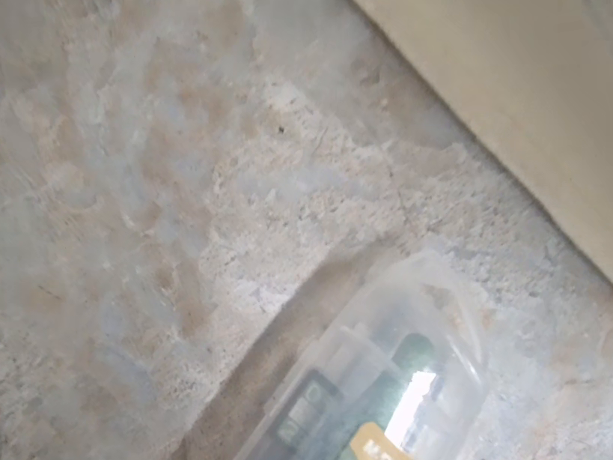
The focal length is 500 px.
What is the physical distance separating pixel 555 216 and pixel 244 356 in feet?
0.30

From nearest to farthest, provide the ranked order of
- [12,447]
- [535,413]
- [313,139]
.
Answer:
1. [12,447]
2. [313,139]
3. [535,413]

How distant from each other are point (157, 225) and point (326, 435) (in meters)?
0.06

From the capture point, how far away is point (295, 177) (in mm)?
124

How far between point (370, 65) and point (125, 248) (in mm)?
71

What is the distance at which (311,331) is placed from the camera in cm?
12.2

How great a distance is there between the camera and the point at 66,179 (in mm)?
103

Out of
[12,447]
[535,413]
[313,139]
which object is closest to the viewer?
[12,447]

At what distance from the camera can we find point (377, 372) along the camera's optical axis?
0.409ft

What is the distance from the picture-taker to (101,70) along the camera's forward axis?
10.8 cm

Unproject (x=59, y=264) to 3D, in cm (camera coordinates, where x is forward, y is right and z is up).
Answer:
(10.1, -5.3, -0.7)

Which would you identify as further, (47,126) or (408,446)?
(408,446)

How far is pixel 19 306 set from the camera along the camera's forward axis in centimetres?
9.7

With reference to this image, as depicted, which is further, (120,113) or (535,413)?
(535,413)

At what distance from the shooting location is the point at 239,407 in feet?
0.37

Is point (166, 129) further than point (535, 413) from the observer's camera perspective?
No

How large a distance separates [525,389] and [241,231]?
9.1cm

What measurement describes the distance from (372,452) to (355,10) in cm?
9.8

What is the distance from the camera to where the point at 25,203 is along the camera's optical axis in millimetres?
100

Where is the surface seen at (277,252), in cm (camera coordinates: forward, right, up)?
(12.0, -0.8, -0.6)

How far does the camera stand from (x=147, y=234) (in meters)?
0.11

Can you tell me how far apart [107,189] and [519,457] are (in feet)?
0.42

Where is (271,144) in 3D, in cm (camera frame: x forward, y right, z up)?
(12.2, -0.9, 1.8)
